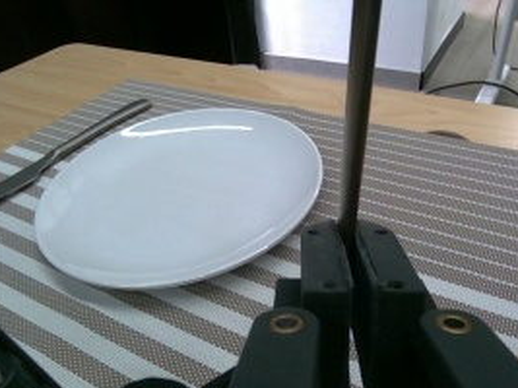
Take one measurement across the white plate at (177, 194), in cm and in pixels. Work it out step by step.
Physical span ≈ 19.6 cm
Edges: (40, 244), (320, 151)
Span in pixels = √((320 - 40)² + (244 - 151)²) = 295 px
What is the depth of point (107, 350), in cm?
22.4
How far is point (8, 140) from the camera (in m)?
0.40
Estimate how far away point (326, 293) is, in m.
0.08
